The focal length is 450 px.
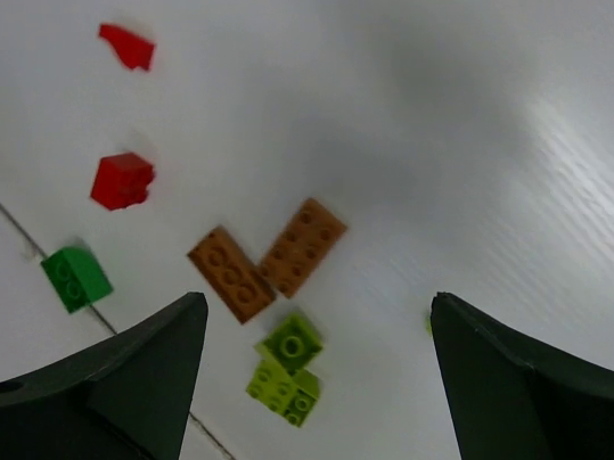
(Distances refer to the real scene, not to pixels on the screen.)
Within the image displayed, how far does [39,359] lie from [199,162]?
260 millimetres

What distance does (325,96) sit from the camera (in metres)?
0.26

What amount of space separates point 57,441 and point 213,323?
274mm

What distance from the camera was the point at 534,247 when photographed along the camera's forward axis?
24.2cm

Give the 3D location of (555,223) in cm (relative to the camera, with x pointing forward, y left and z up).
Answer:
(23.5, -13.4, 0.3)

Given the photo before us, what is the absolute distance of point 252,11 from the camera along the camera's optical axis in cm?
26.7

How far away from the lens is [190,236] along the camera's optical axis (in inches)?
12.73

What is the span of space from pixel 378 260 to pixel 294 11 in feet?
0.51

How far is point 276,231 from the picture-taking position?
0.30 metres

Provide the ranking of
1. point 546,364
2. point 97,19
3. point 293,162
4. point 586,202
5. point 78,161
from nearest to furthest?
point 546,364 → point 586,202 → point 293,162 → point 97,19 → point 78,161

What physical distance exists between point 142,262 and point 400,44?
239 millimetres

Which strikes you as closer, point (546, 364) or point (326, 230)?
point (546, 364)

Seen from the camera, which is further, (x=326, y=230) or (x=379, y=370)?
(x=379, y=370)

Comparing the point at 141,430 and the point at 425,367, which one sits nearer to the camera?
the point at 141,430

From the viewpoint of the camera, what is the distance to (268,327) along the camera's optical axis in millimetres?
319

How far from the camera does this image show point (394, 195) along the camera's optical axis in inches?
10.37

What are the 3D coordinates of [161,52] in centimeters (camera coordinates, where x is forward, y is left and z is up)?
(29.5, 9.4, 11.5)

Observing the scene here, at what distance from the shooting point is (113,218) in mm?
345

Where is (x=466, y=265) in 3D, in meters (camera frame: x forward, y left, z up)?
(0.258, -0.093, -0.021)

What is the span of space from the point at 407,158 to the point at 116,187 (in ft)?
0.62

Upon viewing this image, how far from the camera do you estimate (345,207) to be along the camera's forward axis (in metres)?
0.28

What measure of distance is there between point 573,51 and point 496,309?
14.3 centimetres

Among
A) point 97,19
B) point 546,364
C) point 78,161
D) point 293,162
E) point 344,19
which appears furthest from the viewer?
point 78,161
